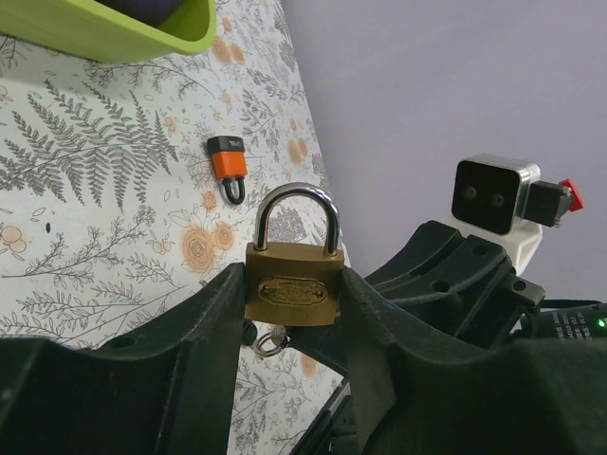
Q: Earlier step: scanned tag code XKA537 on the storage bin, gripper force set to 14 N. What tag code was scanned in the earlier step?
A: XKA537
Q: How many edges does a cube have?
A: 12 edges
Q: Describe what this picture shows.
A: A black two-fingered gripper holds a brass padlock over a surface with a fern and flower pattern, with a smaller orange-and-black padlock, part of a green container and some black equipment nearby.
Q: How far from the camera would you say point 275,254 is? Answer in mm.
A: 137
Q: Which has the lower depth value, the brass padlock @ 292,285 or the orange-and-black padlock @ 229,164?
A: brass padlock
Q: The orange-and-black padlock @ 229,164 to the brass padlock @ 292,285, how far? Answer in mm.
A: 273
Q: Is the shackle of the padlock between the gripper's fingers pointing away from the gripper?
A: Yes, its shackle points away from the gripper.
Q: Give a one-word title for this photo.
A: Padlocks
